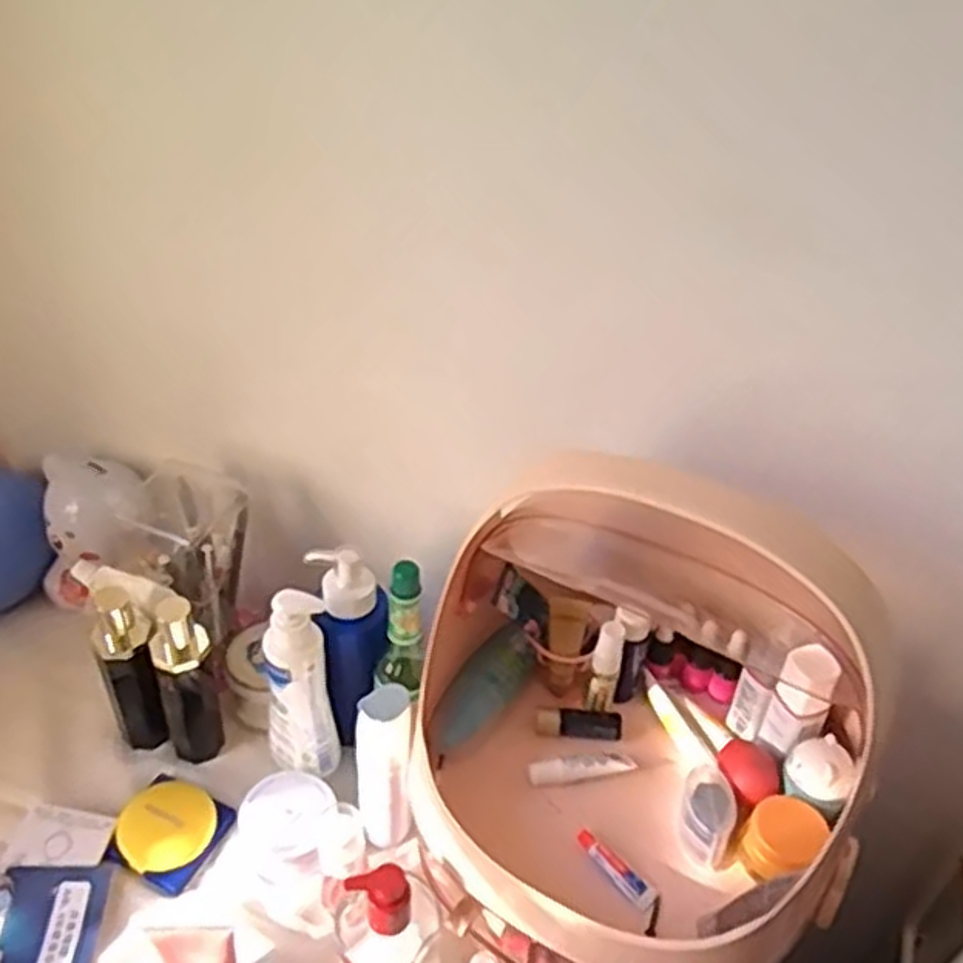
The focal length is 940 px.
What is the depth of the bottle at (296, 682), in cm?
76.5
